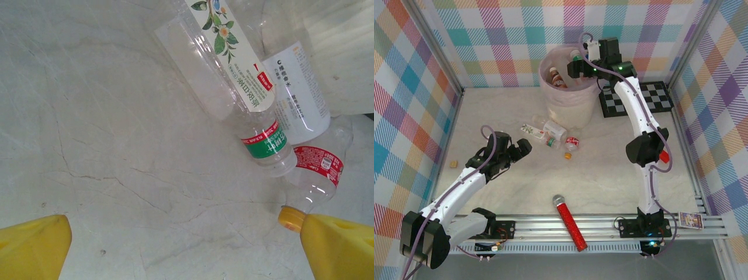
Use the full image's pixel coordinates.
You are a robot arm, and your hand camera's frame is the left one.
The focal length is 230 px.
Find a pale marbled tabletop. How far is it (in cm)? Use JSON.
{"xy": [106, 146], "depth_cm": 19.3}
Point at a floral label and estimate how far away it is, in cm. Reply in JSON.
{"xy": [228, 64], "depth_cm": 19.1}
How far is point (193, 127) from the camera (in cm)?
23.9
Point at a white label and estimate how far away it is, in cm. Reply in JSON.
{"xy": [298, 94], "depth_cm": 23.2}
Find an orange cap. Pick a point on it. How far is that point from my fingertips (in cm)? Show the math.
Where the fingertips would meet: pixel (185, 227), depth ~ 9.3 cm
Orange cap: pixel (292, 218), depth ~ 25.0 cm
Forward = object depth - fingertip depth = 25.0 - 9.3 = 15.7 cm
Right of the fingertips ~ 11.8 cm
Down from the fingertips ~ 5.0 cm
Distance = sqrt(forward**2 + right**2 + down**2) = sqrt(15.7**2 + 11.8**2 + 5.0**2) = 20.3 cm
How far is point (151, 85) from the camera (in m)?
0.217
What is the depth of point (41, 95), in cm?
17.1
